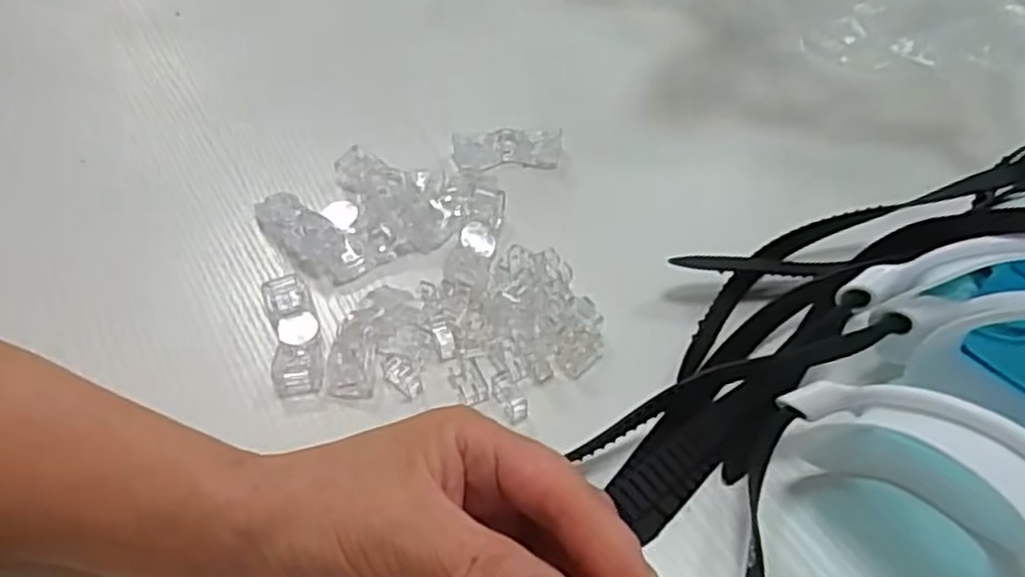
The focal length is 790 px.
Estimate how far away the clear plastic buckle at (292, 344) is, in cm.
31.4
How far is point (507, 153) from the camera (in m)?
0.378
